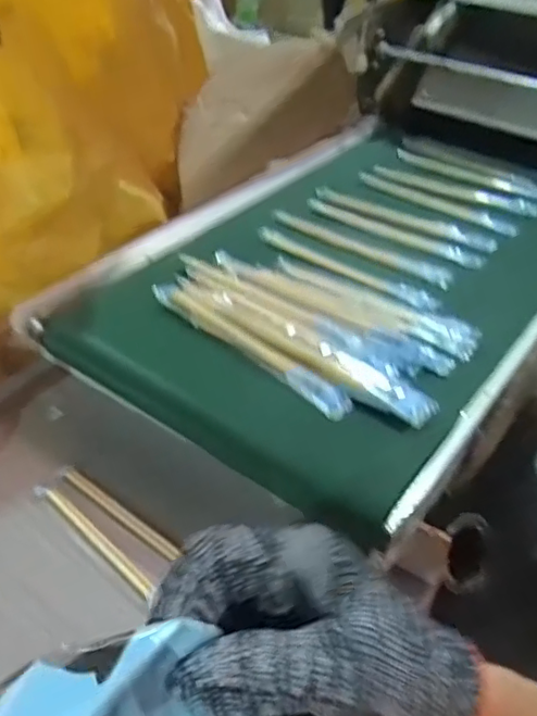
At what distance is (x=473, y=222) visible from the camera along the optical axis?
802mm

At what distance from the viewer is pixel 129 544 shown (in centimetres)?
56.3

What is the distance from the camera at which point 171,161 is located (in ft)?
2.634

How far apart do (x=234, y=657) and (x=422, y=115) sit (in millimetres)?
940

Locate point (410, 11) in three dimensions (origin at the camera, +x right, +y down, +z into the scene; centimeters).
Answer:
(21.9, -53.6, 101.2)

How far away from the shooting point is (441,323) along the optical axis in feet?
2.038

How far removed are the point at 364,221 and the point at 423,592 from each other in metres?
0.452

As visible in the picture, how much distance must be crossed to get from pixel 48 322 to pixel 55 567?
0.234 metres

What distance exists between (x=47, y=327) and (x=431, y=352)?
0.366 m

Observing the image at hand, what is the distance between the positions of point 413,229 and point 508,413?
30.2 cm

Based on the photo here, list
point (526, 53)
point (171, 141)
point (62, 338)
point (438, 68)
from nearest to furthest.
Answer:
point (62, 338) < point (171, 141) < point (438, 68) < point (526, 53)

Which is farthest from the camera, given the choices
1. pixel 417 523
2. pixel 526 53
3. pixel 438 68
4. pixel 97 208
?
pixel 526 53

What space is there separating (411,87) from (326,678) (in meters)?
0.948

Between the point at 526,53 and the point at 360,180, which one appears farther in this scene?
the point at 526,53

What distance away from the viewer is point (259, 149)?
0.841 m

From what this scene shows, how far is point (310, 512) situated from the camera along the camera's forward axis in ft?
1.645

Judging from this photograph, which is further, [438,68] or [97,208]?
[438,68]

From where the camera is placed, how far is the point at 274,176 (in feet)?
2.885

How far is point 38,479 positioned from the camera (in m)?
0.612

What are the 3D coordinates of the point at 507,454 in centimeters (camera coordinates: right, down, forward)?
(38.1, 15.5, 102.8)

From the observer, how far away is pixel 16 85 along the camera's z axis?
57.2cm

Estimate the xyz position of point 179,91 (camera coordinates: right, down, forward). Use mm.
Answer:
(-107, -320, 780)

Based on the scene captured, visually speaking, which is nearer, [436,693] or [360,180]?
[436,693]
